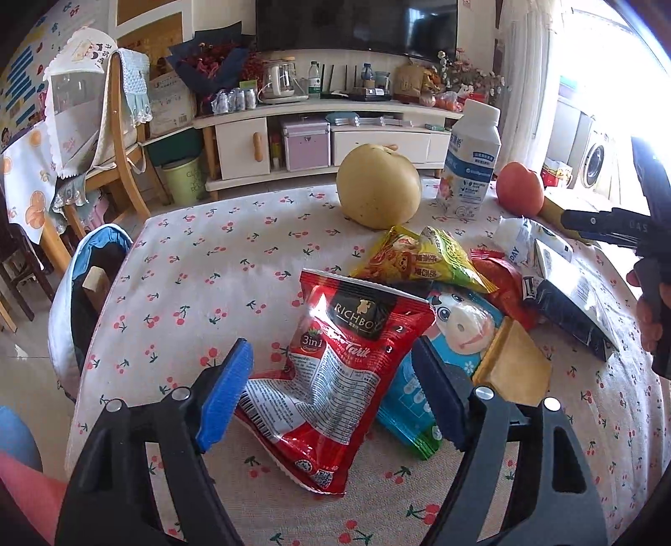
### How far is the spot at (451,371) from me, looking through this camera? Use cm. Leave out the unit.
8.0

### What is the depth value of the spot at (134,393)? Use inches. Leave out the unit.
4.7

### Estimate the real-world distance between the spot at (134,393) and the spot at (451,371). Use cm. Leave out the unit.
18.1

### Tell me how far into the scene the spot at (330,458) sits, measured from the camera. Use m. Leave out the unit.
0.093

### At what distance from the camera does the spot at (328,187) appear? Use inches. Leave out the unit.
12.0

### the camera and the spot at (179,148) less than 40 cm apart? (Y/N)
N

